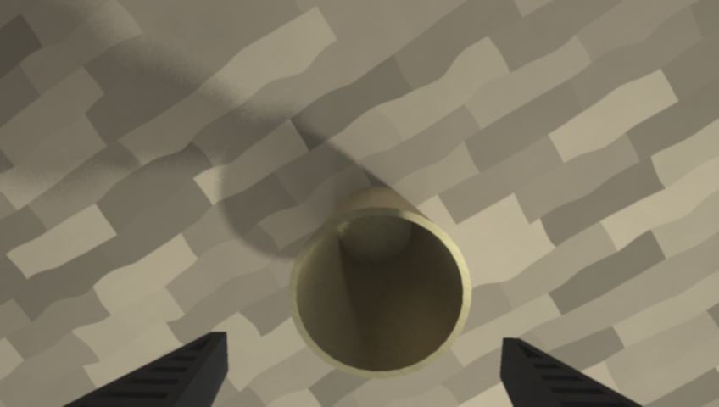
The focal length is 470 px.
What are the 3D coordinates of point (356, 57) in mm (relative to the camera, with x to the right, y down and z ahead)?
(-2, -79, 255)

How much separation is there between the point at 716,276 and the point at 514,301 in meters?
0.119

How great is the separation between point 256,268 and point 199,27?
5.44 inches

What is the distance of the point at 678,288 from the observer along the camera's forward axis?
0.280 metres

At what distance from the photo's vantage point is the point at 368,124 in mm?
263

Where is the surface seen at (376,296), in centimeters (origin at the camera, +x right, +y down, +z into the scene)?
(0.8, 4.7, 23.8)

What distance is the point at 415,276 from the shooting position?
23.8cm

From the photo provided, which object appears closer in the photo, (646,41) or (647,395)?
(646,41)

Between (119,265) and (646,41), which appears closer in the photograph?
(646,41)

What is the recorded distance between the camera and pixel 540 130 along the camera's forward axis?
0.262 meters

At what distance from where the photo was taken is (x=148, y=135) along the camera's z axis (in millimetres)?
266

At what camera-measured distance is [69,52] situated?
0.843 feet

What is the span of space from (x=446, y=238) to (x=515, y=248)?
0.122 meters

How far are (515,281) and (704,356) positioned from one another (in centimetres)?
12.8

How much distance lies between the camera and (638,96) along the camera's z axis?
257 millimetres

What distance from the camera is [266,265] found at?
281 millimetres
